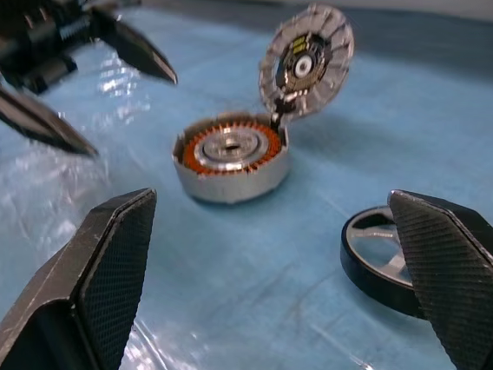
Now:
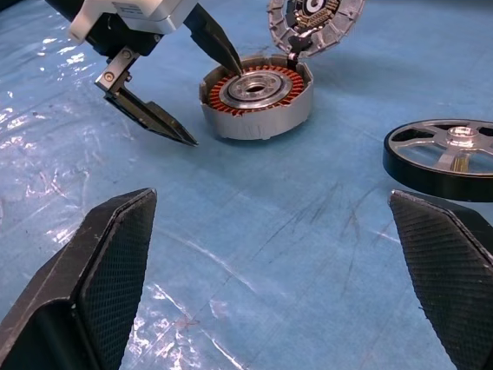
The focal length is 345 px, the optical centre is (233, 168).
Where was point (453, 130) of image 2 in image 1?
hidden
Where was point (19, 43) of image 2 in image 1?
hidden
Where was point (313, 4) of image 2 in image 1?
[302, 68]
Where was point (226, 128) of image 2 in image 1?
[192, 186]
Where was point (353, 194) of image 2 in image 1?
[305, 280]
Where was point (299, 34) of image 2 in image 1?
[285, 96]
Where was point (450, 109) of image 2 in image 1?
[433, 193]
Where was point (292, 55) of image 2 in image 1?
[275, 116]
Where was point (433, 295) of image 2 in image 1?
on the gripper
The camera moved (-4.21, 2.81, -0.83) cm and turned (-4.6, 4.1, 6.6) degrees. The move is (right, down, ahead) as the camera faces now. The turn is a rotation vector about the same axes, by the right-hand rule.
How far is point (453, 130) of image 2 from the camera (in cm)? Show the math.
Match in image 1: hidden, so can't triangulate
Estimated depth: about 20.5 cm
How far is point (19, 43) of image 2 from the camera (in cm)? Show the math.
Match in image 1: hidden, so can't triangulate
Estimated depth: about 56.8 cm
